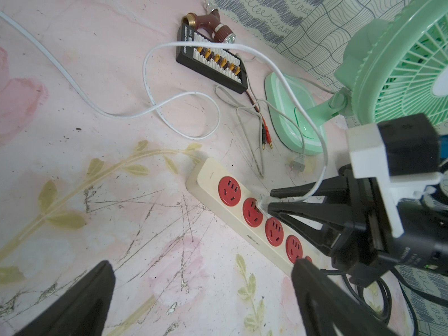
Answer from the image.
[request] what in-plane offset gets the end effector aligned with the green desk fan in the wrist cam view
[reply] Right: 278 mm; up: 77 mm
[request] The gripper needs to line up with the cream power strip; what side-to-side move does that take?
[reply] Right: 10 mm
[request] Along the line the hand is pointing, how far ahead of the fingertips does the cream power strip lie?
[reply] 137 mm
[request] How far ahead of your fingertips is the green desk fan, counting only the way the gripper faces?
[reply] 221 mm
